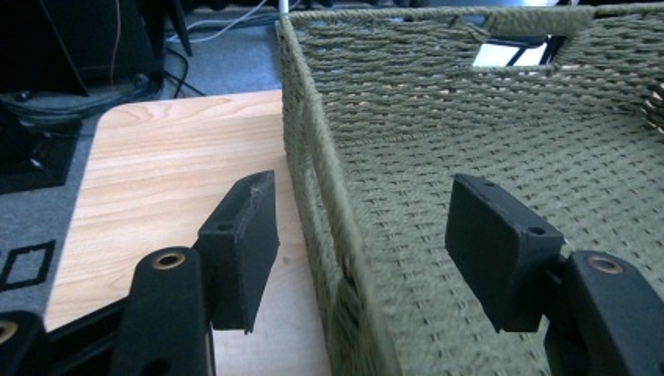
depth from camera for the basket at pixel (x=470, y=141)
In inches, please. From the lens, the basket at pixel (x=470, y=141) is about 12.0 in away.
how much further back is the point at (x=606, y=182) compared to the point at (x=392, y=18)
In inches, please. Along the depth axis, the point at (x=606, y=182) lies beyond the point at (x=392, y=18) by 1.9 in.
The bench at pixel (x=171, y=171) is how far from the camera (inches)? Along the camera's viewing axis, the bench at pixel (x=171, y=171) is 10.9 in out.
